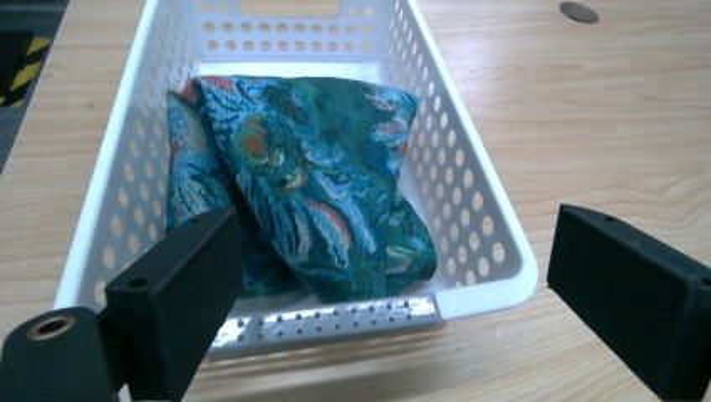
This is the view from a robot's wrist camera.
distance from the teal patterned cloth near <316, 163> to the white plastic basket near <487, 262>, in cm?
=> ~9.1 centimeters
